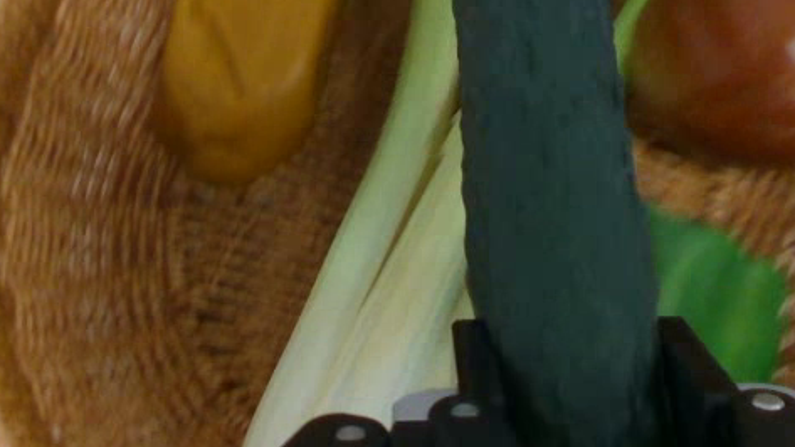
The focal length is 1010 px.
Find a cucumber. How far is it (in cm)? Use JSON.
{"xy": [545, 197], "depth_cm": 17.7}
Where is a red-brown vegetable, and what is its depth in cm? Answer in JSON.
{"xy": [779, 51], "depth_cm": 28.1}
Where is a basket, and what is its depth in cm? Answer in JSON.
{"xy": [88, 296], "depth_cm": 31.7}
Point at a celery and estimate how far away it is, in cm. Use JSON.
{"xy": [375, 278], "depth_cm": 29.8}
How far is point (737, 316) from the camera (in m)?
0.268
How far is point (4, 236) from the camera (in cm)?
29.5
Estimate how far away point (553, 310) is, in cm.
17.2
